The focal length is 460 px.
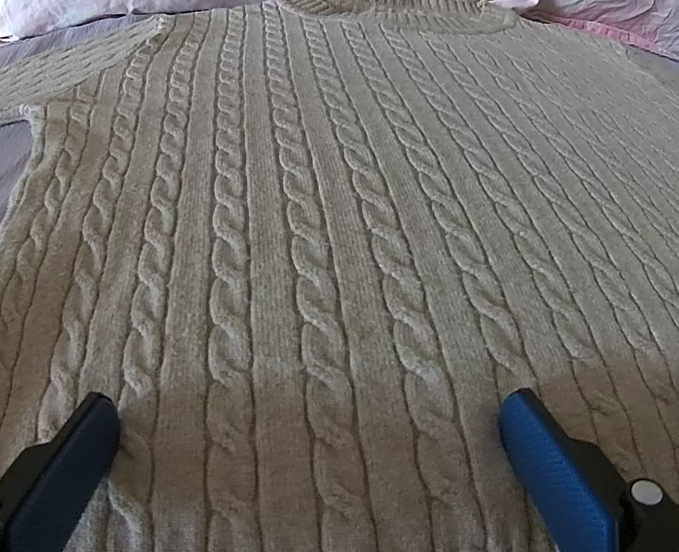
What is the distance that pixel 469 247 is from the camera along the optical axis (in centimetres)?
16.0

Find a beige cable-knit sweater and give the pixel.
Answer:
(307,234)

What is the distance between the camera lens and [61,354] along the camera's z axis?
0.119 metres

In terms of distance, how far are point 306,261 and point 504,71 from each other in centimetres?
21.9

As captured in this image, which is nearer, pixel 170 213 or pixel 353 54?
pixel 170 213

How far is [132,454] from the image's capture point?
10.4 centimetres

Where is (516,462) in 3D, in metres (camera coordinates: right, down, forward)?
(0.045, 0.046, 0.103)

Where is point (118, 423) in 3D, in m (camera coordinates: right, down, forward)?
(-0.057, 0.039, 0.106)

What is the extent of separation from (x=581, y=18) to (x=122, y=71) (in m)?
0.463

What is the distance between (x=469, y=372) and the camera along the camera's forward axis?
0.126 meters

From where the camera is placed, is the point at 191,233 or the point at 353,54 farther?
the point at 353,54

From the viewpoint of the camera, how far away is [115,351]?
0.123 metres

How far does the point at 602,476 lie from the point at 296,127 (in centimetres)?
18.6

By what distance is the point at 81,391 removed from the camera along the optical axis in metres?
0.113

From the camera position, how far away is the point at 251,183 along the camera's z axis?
0.580 ft

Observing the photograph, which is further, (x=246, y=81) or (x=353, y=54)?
(x=353, y=54)

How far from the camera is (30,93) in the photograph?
251mm

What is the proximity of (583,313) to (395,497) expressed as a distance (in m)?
0.089
